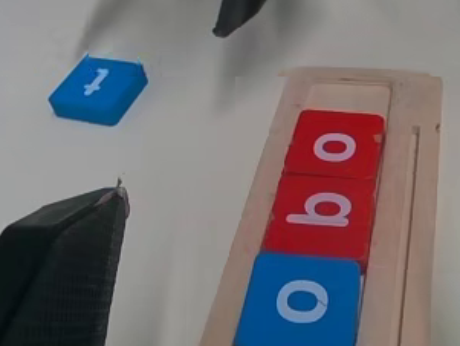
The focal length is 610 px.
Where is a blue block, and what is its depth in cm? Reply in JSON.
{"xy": [300, 319], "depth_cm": 14.0}
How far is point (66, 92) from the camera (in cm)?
24.0
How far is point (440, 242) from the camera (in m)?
0.178
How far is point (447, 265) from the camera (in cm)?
17.2
